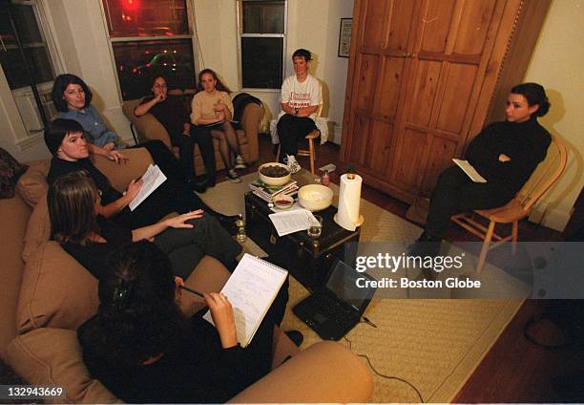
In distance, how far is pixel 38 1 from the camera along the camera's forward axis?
9.64ft

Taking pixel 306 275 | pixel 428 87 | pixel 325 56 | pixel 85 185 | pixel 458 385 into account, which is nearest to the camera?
pixel 85 185

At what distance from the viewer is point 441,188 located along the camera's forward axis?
228cm

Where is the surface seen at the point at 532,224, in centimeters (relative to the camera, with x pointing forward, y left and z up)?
(278, -208, -19)

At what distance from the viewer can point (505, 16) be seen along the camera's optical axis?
205 cm

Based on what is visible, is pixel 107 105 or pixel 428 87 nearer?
pixel 428 87

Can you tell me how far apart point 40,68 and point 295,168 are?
2.63 meters

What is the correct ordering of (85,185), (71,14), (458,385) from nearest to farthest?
(85,185)
(458,385)
(71,14)

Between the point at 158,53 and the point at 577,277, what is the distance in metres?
4.47

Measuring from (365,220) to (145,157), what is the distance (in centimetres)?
186

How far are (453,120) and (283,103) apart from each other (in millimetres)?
1748

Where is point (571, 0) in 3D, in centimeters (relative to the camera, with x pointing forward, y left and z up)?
(223, -194, 140)

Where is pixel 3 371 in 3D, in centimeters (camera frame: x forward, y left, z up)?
(117, 105, -61)

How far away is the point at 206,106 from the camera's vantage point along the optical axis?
3.46 meters

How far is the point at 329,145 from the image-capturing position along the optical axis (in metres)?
4.39

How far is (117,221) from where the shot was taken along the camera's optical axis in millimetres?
2016

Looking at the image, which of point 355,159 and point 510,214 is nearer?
point 510,214

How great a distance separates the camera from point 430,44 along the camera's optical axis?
2.46 meters

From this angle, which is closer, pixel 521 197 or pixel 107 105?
pixel 521 197

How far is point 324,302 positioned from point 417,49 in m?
2.06

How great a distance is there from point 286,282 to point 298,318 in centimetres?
49

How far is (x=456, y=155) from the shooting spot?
256 cm

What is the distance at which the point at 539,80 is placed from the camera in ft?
8.11
